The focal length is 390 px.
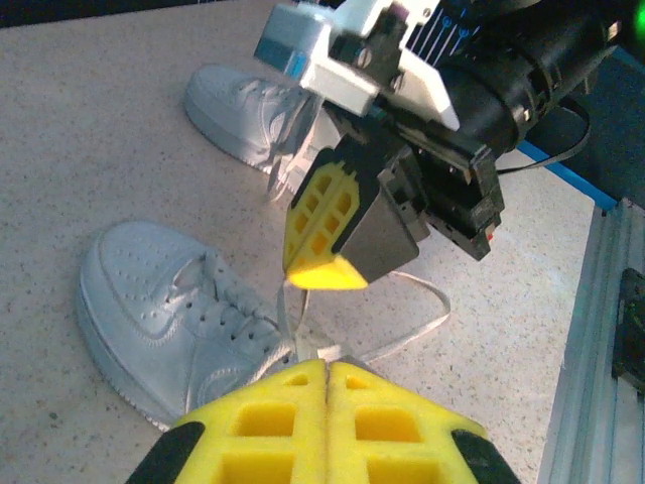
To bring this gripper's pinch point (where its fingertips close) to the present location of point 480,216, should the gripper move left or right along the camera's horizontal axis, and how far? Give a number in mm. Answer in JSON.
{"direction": "right", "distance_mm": 69}

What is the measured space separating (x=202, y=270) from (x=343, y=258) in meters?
0.110

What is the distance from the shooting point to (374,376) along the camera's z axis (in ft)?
0.268

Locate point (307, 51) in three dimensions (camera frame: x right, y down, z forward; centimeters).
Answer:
(-0.5, -6.4, 13.2)

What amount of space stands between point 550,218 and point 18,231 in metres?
0.632

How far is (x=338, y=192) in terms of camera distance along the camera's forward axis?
189 mm

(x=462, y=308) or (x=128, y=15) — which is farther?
(x=128, y=15)

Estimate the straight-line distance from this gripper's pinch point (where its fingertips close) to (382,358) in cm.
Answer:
25.6

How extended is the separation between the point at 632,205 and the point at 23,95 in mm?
898

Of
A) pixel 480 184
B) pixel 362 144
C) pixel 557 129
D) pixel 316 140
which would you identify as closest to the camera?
pixel 480 184

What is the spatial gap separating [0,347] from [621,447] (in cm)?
50.6

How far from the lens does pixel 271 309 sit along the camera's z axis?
22.4 cm

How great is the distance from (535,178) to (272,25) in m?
0.605

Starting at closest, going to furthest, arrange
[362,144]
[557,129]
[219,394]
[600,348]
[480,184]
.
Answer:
1. [480,184]
2. [362,144]
3. [219,394]
4. [600,348]
5. [557,129]

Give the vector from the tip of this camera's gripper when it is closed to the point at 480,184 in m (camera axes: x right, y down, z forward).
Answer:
(0.064, -0.058, 0.068)

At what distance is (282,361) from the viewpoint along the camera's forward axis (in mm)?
200

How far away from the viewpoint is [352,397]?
7.3cm

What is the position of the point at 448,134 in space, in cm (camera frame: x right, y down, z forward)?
(5.4, -4.5, 16.5)

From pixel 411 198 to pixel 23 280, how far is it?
0.278 m

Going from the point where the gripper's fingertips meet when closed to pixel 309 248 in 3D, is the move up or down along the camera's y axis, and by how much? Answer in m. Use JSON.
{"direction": "up", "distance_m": 0.031}

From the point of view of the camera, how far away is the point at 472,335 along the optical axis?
15.12 inches

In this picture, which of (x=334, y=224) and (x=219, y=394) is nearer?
(x=334, y=224)

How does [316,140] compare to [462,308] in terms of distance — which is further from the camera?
[462,308]

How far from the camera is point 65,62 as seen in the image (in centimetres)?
44.0

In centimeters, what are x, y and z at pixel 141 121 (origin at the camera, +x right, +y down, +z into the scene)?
(-19.5, -12.9, 42.1)

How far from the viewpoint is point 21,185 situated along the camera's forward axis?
0.326 meters

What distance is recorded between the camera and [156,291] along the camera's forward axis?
9.52 inches
